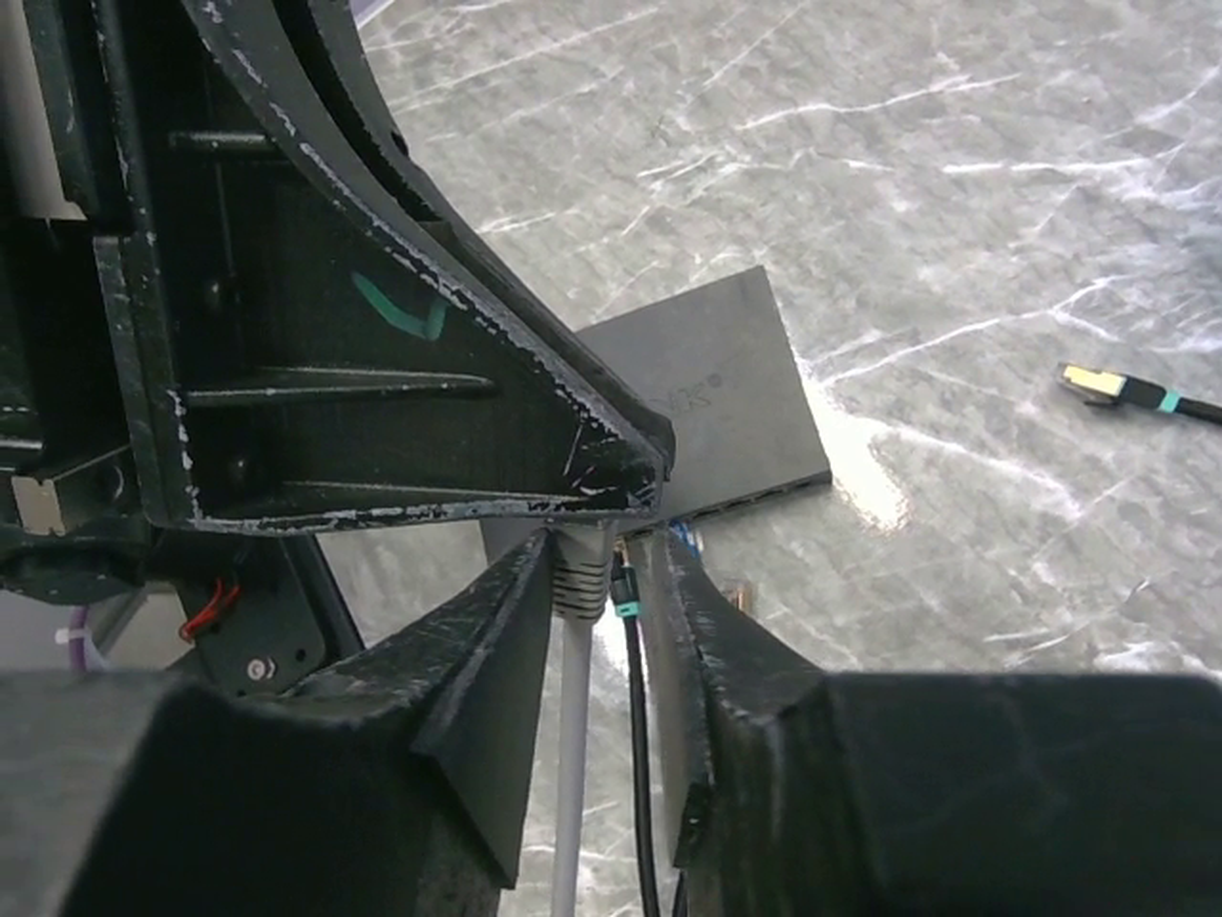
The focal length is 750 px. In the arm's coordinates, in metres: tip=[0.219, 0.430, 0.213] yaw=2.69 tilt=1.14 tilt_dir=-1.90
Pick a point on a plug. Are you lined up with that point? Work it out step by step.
Plug: pixel (579, 575)
Where the gripper would land if lowered straight down: (598, 547)
Offset right in the image: about -0.005 m
Offset up in the image: about -0.006 m
Image right, in the arm's axes = (cos(yaw), sin(yaw)) = (cos(2.69), sin(2.69)) = (-0.900, 0.436)
Image up, in the arm's axes = (-sin(yaw), cos(yaw)) = (-0.436, -0.900)
Move = offset right * image right + offset up * image up = -0.005 * (-0.900, 0.436) + (-0.006) * (-0.436, -0.900) = (0.007, 0.003) m
New position = tip + move = (0.219, 0.430) + (0.007, 0.003) = (0.226, 0.433) m
Length of the move = sqrt(0.007^2 + 0.003^2) = 0.008 m
Lined up (within 0.02 m)? 0.008 < 0.02, so yes
